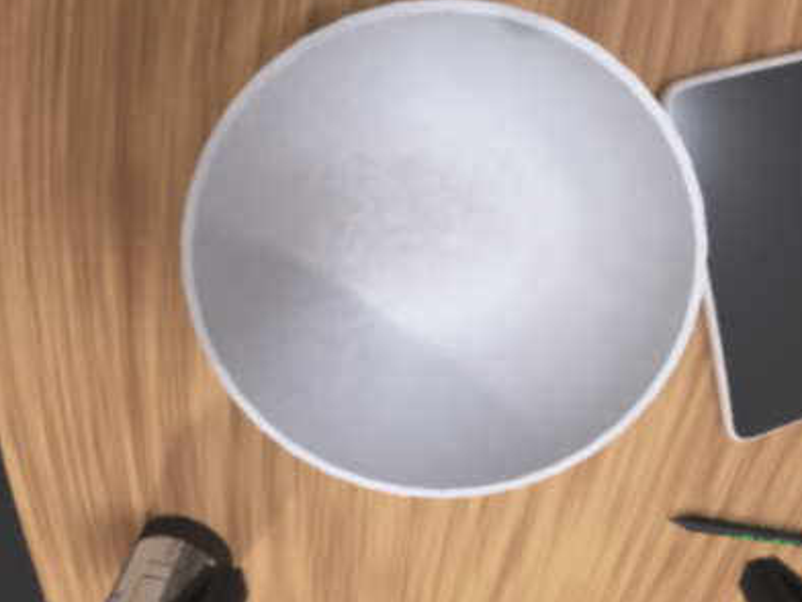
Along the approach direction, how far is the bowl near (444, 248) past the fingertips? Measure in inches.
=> 5.4 inches more.
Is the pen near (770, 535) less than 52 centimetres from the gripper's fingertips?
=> Yes
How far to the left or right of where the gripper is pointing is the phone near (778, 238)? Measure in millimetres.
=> My estimate is 109 millimetres right.
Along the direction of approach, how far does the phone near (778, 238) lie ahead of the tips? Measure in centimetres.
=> Estimated 13.4 centimetres.
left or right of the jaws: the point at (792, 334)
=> My answer: right.
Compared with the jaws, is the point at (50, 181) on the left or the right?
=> Left, that's it.
